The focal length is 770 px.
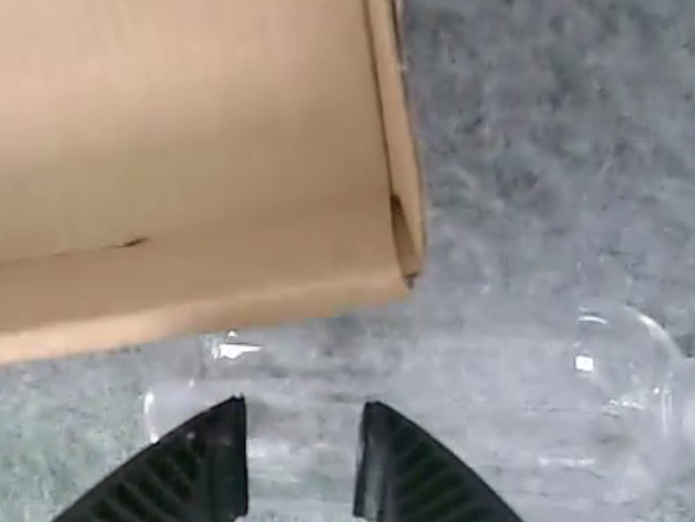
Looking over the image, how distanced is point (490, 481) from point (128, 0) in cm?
12.6

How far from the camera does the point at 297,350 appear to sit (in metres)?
0.164

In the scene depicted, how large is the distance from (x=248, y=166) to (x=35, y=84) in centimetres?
4.7

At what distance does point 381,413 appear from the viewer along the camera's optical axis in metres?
0.131

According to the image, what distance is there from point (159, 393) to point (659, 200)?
112mm

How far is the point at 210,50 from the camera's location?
0.154 meters

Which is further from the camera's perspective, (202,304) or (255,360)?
(255,360)

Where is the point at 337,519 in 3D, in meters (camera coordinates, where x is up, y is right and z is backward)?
(-0.059, -0.002, -0.173)

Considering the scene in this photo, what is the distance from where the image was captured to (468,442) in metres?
0.168

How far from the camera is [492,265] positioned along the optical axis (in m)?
0.159

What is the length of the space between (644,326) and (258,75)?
9.4 centimetres

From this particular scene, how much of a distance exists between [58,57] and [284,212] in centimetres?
5.5

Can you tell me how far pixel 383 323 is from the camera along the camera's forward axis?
16.2 centimetres

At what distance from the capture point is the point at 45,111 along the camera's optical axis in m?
0.159

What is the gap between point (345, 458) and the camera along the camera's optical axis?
6.67 inches

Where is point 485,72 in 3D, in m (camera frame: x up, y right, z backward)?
(0.036, 0.026, -0.151)

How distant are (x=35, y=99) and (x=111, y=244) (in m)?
0.033

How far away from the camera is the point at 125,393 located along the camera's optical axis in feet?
0.547

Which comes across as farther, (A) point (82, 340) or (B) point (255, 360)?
(B) point (255, 360)

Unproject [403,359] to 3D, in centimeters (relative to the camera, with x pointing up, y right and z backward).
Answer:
(-2.1, 1.2, -16.4)

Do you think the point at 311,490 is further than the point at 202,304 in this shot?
Yes
